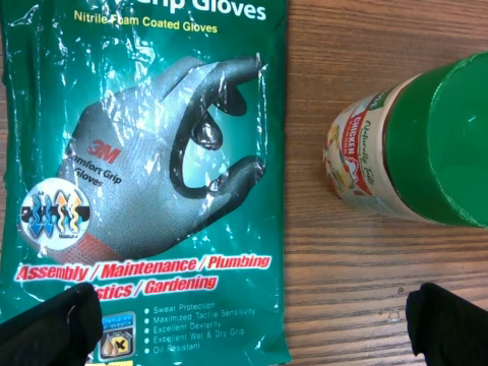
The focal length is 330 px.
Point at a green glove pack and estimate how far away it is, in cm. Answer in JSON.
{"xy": [143, 79], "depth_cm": 15.5}
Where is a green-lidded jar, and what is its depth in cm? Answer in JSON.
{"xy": [446, 147], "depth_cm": 11.6}
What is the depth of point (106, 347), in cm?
14.8
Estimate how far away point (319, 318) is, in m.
0.194
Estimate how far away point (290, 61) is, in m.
0.189
